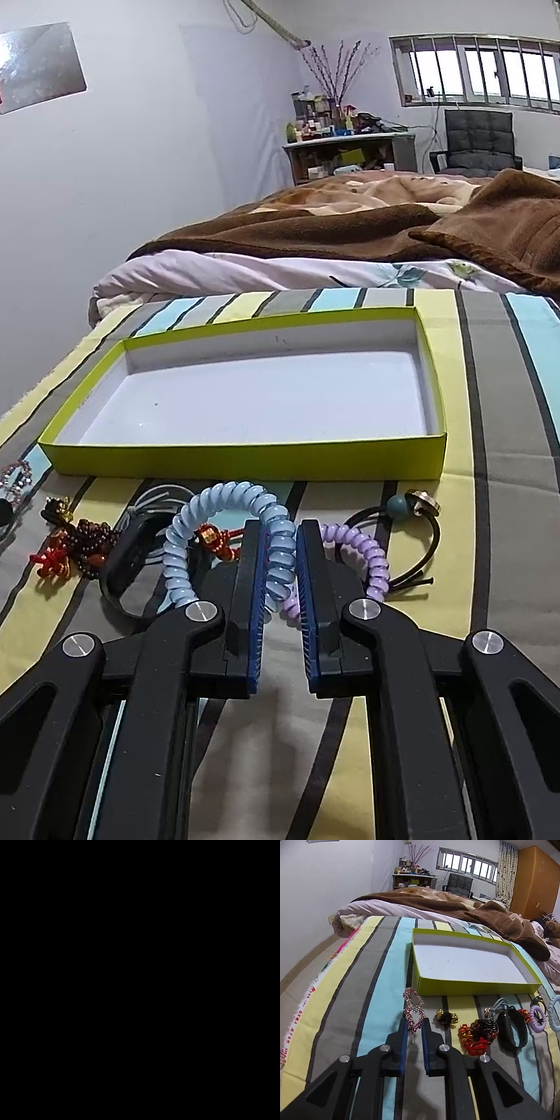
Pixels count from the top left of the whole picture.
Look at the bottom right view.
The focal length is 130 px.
Can you see whether the shallow yellow-green box at (476,987) or the pink rhinestone hair clip at (412,1007) is farther from the camera?
Answer:
The shallow yellow-green box is more distant.
Find the distance between the gold-black bauble at (446,1018) and the camera. In centimetres, please.
Answer:
Depth: 14.8cm.
At what distance from the camera does the point at (363,971) appear, in centimetres?
Answer:
It's roughly 19.8cm from the lens.
How far away from the viewer does the point at (442,1081) sit, in centimetres?
Answer:
10.3cm, roughly.
Is the point at (430,881) more distant from the camera than 91cm? True or false?
Answer:
True.
How far are the gold-black bauble at (446,1018) and the pink rhinestone hair clip at (412,1007) from each other, in centimetres?
Answer:
Around 4.3cm.
Estimate the distance between the camera and the point at (479,950). In centimetres, please.
Answer:
Looks like 29.3cm.
How far into the scene is the point at (301,1015), counting from the camera, in centimetres?
Answer:
The point at (301,1015) sits about 12.2cm away.
